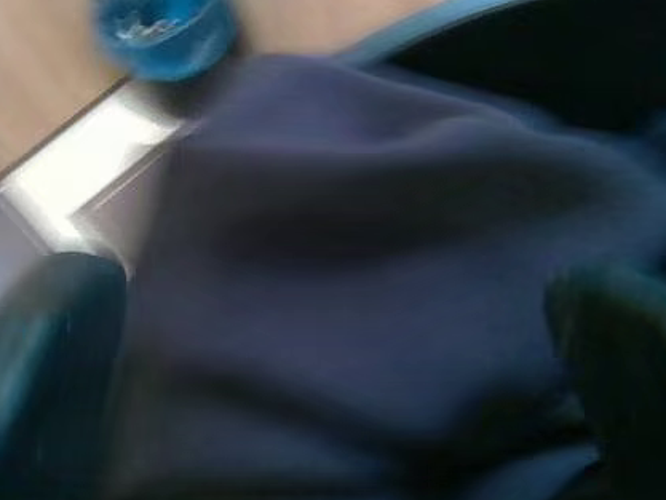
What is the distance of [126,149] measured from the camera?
0.958 meters

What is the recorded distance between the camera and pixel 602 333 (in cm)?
8.8

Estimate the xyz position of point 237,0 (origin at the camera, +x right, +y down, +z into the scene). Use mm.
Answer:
(-139, -363, 922)

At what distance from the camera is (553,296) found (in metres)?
0.102

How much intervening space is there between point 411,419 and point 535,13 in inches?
5.26

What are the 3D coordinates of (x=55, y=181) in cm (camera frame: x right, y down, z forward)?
(-42.3, -10.4, 95.3)

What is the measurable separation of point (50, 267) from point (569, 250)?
0.085 metres

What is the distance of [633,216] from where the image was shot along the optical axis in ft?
0.375

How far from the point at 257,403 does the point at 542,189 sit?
6.3cm

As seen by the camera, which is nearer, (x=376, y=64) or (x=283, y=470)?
(x=283, y=470)

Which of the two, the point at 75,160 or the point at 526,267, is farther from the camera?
the point at 75,160

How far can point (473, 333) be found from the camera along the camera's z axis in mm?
113

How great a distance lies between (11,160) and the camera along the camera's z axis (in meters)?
0.950

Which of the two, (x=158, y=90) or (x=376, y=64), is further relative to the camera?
(x=158, y=90)

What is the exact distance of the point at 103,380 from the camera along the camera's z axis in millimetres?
87

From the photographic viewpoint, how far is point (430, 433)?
0.113 m

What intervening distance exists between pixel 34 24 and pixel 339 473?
35.62 inches
